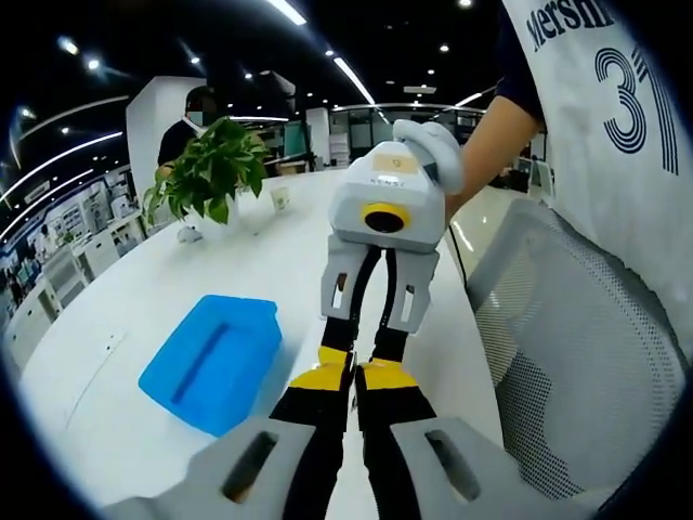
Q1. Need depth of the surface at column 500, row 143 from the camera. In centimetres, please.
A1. around 19.5 cm

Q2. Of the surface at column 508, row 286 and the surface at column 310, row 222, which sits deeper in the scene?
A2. the surface at column 310, row 222

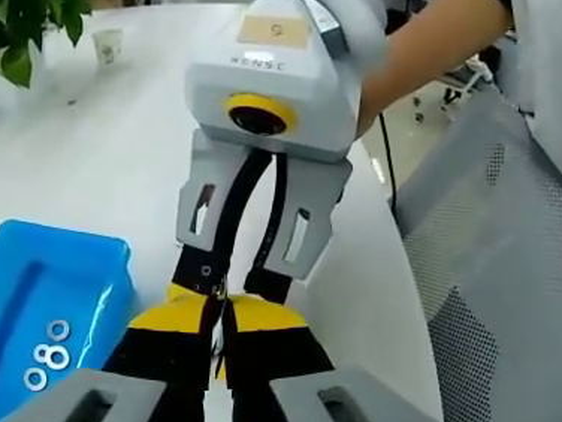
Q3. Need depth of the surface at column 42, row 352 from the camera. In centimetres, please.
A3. around 16.8 cm

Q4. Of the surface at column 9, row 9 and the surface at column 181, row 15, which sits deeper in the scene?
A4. the surface at column 181, row 15

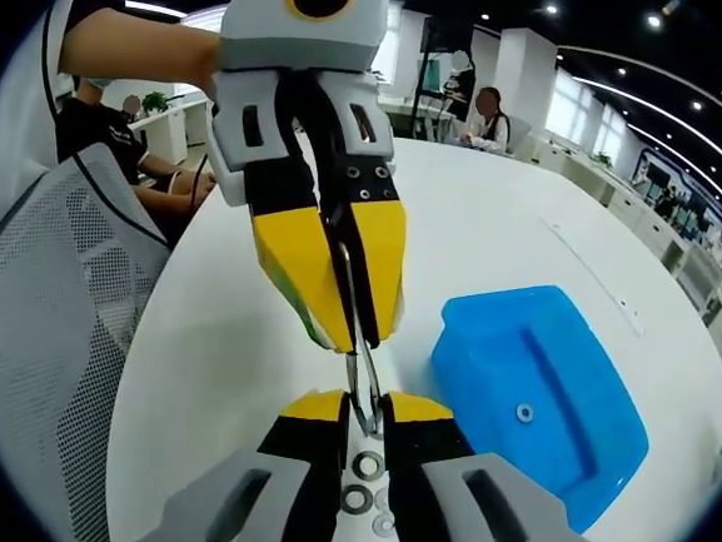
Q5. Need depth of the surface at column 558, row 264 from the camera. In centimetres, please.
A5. around 30.1 cm

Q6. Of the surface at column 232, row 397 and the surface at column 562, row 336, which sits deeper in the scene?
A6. the surface at column 562, row 336

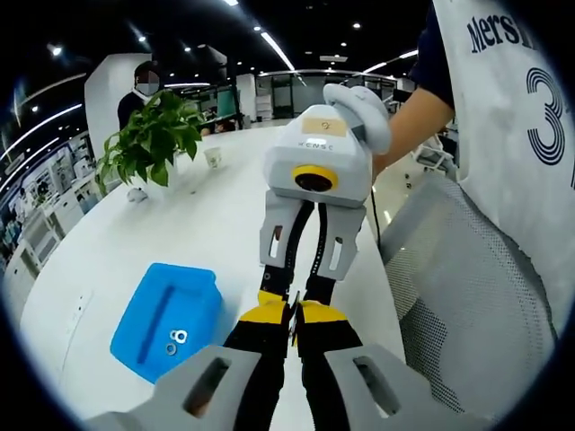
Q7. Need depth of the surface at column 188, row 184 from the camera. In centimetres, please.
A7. around 60.2 cm

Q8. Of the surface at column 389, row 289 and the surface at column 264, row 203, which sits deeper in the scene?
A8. the surface at column 264, row 203

